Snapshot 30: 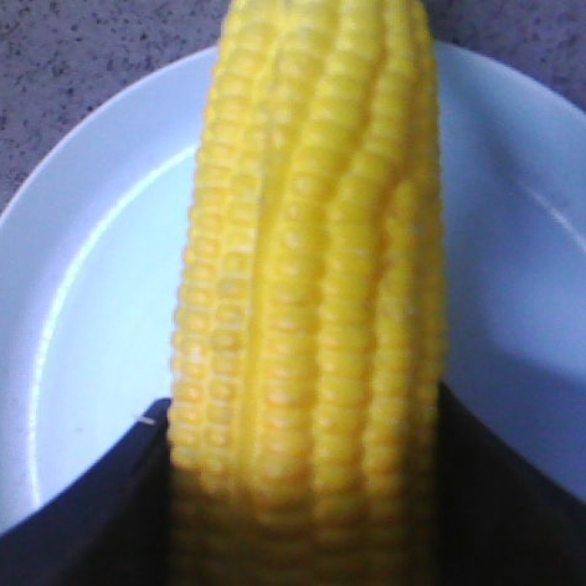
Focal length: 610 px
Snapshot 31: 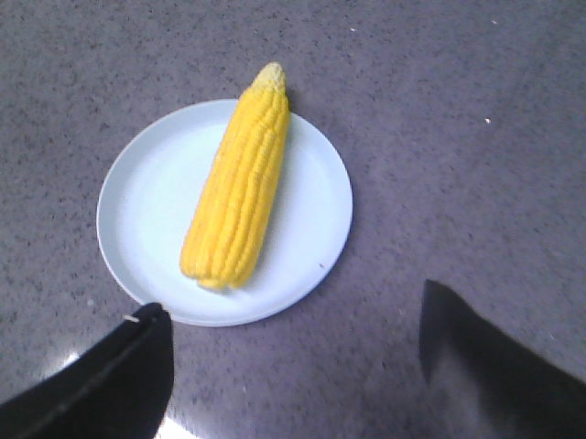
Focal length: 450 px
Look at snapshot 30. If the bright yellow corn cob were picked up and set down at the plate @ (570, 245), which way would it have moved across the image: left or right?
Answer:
Right.
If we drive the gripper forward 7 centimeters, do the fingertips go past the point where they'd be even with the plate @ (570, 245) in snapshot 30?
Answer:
Yes.
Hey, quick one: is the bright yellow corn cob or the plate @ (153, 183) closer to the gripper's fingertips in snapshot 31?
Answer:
The bright yellow corn cob.
